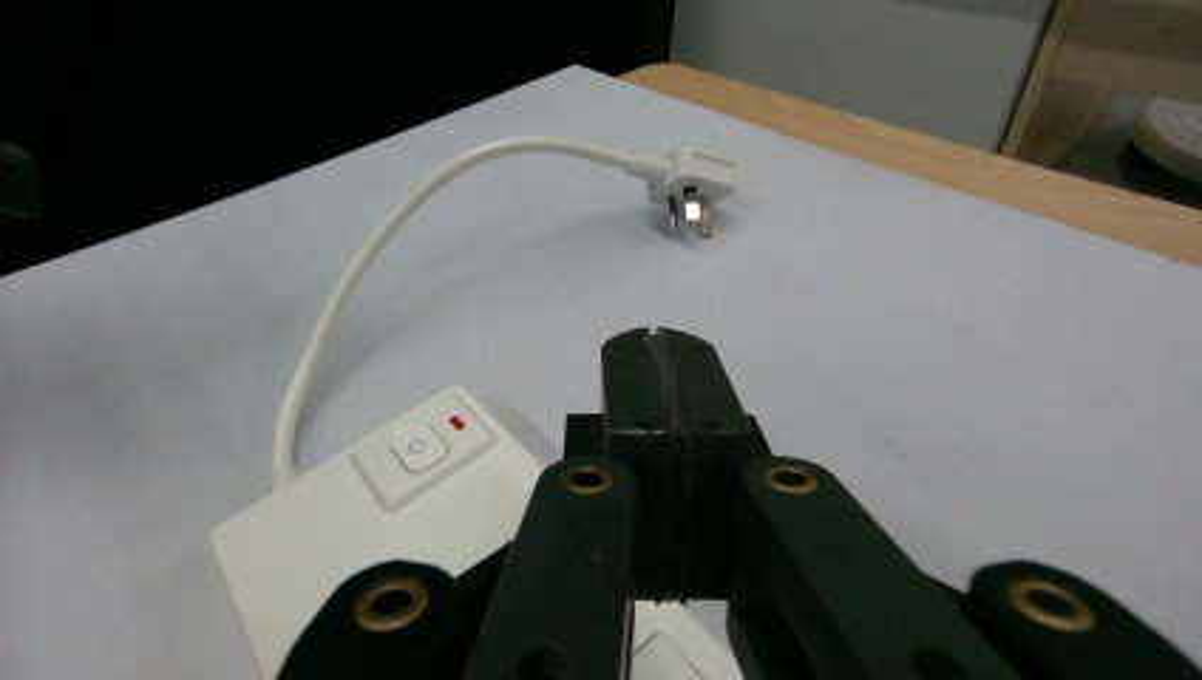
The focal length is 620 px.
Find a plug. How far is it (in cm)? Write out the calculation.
Pixel: (695, 182)
Edge pixels: (669, 226), (707, 150)
Apparent size = √((707 − 669)² + (226 − 150)²) = 85 px
Real size ≈ 4.0 cm
Distance from the camera = focal length × real size / apparent size = 620 × 4.0 / 85 = 29.2 cm
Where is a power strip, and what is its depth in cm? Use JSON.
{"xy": [418, 497], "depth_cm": 17.5}
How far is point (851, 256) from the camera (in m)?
0.282
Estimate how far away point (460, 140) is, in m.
0.411
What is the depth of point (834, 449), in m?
0.205
